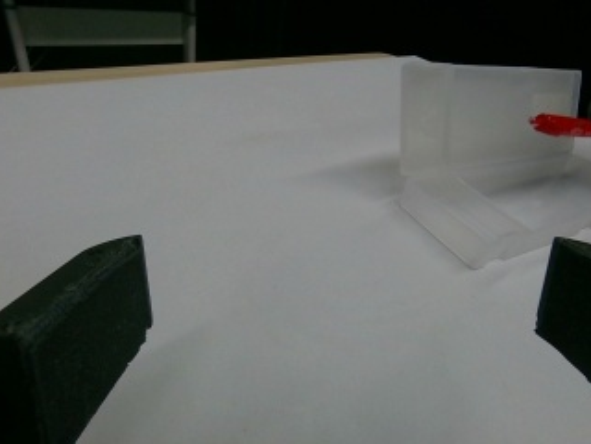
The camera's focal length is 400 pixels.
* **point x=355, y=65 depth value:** 61.0cm
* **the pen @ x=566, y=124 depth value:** 25.6cm
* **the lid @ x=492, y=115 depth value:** 30.3cm
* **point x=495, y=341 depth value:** 18.7cm
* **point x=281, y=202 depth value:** 26.4cm
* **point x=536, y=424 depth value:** 15.4cm
